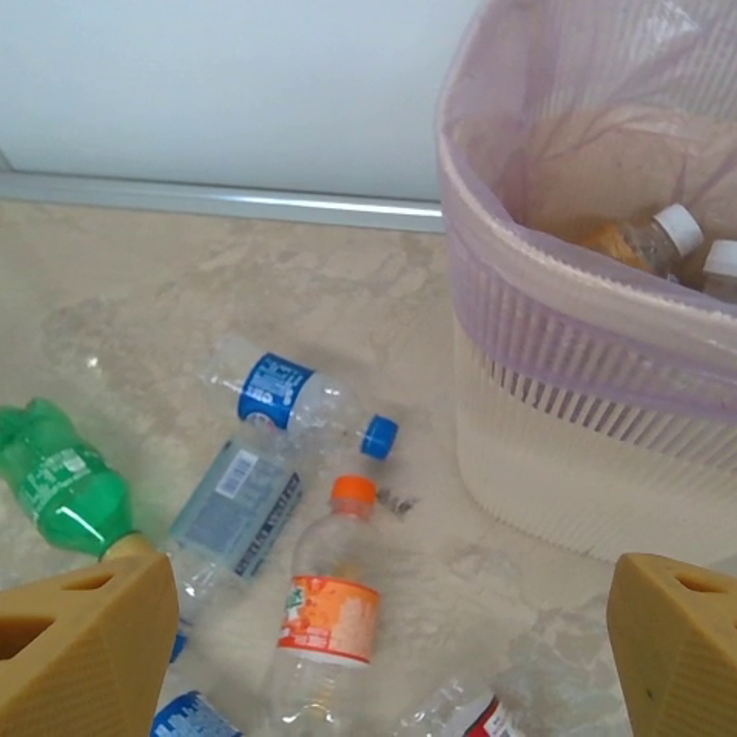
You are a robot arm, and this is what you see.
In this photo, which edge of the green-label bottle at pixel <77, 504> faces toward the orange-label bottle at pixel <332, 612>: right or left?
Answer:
right
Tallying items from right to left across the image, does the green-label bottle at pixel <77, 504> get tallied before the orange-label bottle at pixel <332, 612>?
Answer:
no
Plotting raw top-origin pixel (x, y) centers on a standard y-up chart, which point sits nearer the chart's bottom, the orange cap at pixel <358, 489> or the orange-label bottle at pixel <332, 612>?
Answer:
the orange cap
